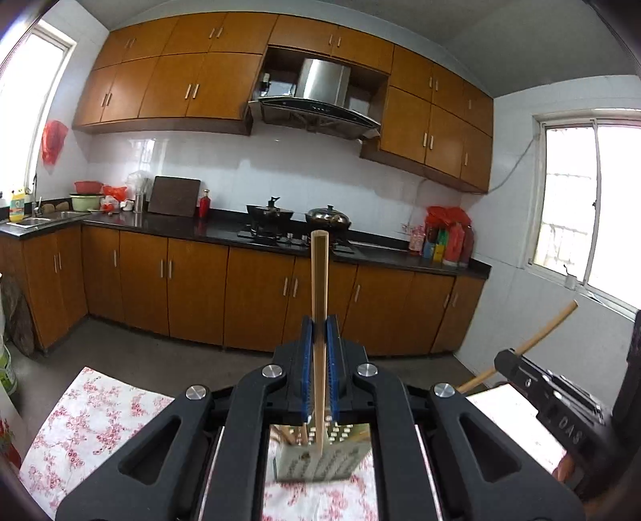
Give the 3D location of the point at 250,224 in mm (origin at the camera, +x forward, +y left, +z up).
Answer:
(1727, 496, 261)

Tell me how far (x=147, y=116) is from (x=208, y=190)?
0.769 meters

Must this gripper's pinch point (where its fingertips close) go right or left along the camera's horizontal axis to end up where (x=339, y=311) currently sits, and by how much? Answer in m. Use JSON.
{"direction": "right", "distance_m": 0.123}

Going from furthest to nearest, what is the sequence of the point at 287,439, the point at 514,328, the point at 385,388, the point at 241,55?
the point at 514,328
the point at 241,55
the point at 287,439
the point at 385,388

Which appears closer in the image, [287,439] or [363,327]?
[287,439]

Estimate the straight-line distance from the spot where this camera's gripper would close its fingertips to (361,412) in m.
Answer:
0.067

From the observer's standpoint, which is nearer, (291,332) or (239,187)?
(291,332)

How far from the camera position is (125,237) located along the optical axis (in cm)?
114.3

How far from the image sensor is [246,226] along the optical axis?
1.672 meters

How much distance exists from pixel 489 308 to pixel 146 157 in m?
3.023

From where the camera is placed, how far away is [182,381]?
3.584ft

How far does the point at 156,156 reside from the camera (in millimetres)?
1545

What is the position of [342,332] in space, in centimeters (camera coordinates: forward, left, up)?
(154.4, -14.8, -46.6)

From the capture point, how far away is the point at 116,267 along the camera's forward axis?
117.1 cm

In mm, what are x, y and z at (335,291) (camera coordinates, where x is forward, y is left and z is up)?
(1463, -92, -185)

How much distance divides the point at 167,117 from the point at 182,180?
52.9cm

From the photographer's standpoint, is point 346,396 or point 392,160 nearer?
point 346,396

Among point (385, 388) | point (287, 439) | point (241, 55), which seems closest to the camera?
point (385, 388)

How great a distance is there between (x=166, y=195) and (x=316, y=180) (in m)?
1.176

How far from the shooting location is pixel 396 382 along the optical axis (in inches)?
2.78

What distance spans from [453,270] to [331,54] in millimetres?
1784

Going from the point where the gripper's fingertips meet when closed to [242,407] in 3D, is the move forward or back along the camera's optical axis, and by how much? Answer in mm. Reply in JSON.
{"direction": "back", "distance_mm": 70}

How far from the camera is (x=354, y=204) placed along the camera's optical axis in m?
1.927

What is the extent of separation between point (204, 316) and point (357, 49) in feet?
6.834

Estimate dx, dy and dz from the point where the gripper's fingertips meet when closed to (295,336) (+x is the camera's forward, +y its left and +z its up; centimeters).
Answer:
(136.4, 14.9, -43.8)

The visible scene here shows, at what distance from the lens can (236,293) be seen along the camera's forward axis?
136.0cm

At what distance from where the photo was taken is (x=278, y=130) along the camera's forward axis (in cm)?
168.5
